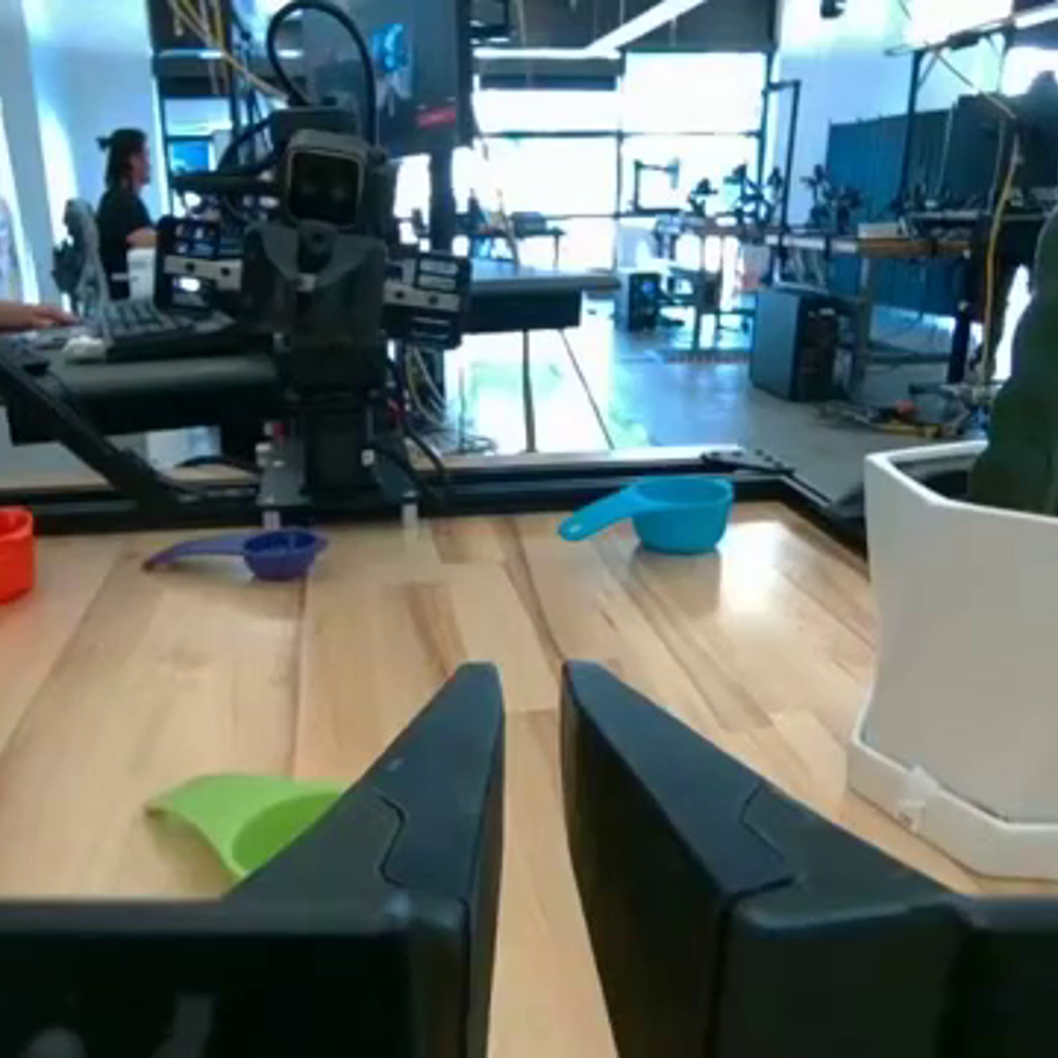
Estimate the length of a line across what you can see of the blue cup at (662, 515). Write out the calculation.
Real size ≈ 10.9 cm
Edge pixels: (574, 515), (727, 515)
Size in the image = 727 − 574 = 153 px
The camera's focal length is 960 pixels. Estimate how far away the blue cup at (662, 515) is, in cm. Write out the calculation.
Depth = focal length × real size / size in the image = 960 × 10.9 / 153 = 68.4 cm
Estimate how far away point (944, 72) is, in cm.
487.7
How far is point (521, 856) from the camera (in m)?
0.374
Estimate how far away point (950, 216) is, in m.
4.449
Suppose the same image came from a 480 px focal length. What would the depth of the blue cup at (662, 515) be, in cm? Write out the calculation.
Depth = focal length × real size / size in the image = 480 × 10.9 / 153 = 34.2 cm
